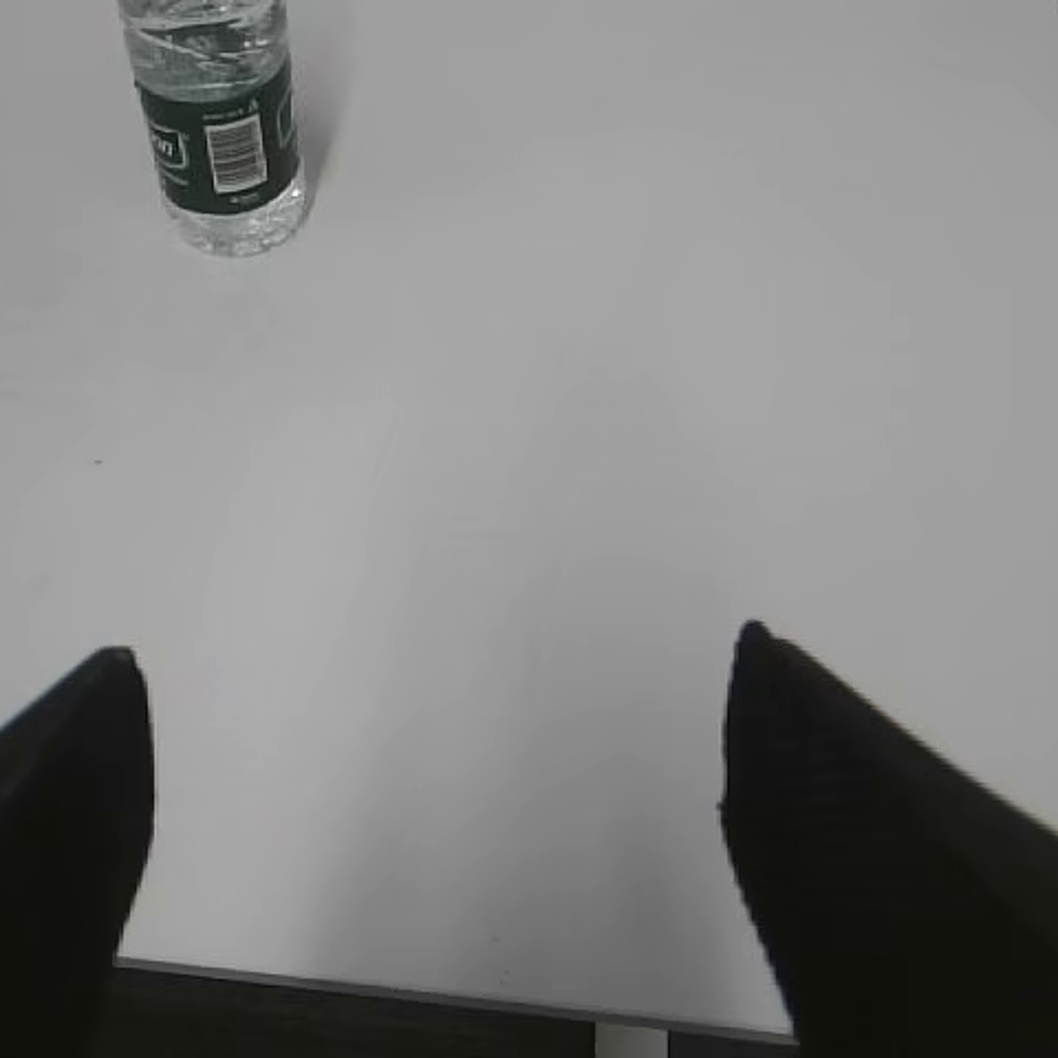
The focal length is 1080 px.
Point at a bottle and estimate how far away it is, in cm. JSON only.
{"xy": [217, 122], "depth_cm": 39.9}
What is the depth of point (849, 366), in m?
0.434
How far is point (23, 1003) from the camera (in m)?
0.086
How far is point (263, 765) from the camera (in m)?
0.334
